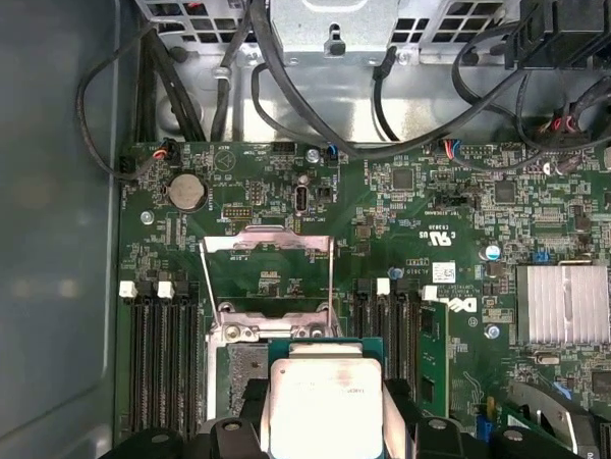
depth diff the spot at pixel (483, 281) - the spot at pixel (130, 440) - 123 mm
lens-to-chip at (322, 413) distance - 149 mm
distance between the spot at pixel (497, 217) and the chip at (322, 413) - 150 mm
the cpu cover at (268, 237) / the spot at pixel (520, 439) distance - 155 mm
